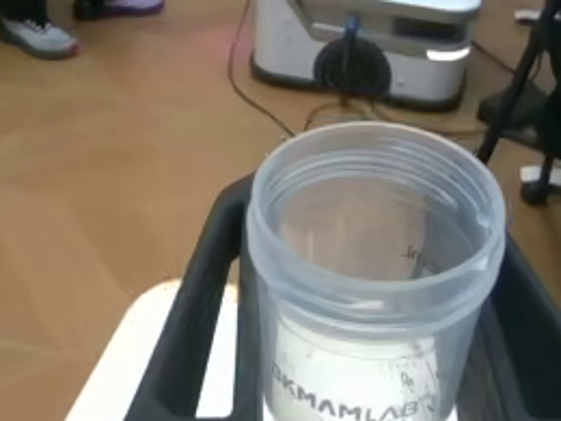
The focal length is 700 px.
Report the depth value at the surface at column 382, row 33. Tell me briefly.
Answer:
Looking through the camera, the surface at column 382, row 33 is about 174.9 centimeters away.
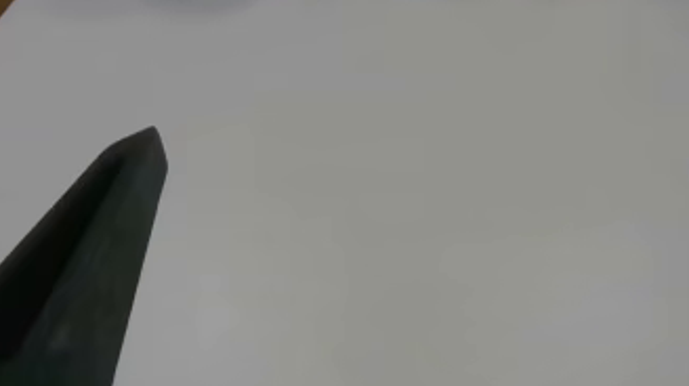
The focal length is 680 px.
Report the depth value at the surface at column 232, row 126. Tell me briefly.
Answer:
Looking through the camera, the surface at column 232, row 126 is about 35.2 centimeters away.
